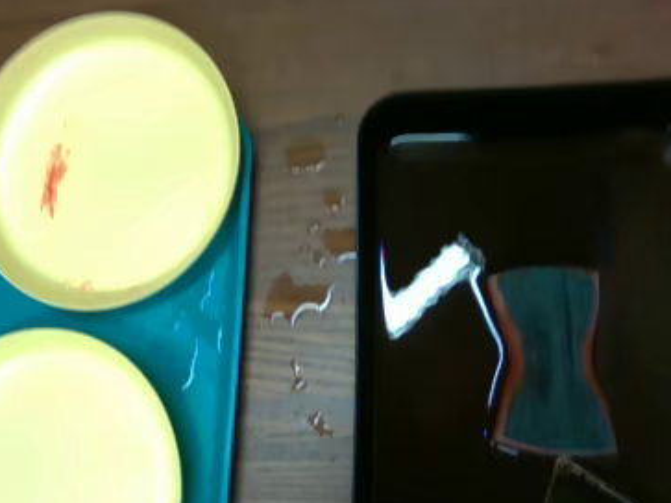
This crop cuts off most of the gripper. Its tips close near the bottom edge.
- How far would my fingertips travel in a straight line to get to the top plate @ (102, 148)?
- 33.1 cm.
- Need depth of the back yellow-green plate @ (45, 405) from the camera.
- 36.3 cm.
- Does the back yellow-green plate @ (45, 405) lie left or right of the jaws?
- Left.
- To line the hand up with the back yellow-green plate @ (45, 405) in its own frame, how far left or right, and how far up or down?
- Left 12.9 cm; down 15.7 cm.
